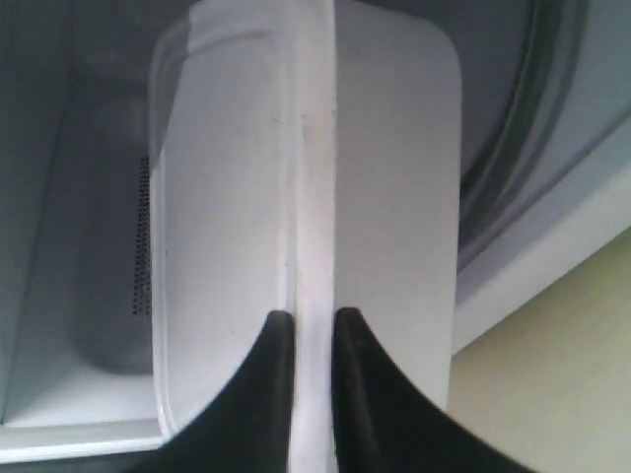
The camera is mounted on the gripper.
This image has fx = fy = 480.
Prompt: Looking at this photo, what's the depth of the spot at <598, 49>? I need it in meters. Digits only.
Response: 0.166

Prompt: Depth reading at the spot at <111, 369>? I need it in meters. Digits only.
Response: 0.261

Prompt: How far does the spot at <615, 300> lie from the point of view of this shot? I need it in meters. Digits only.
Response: 0.201

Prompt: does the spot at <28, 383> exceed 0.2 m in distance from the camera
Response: Yes

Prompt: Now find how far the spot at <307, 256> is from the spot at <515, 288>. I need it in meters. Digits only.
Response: 0.136

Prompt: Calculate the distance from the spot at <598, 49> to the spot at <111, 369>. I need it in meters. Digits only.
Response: 0.264

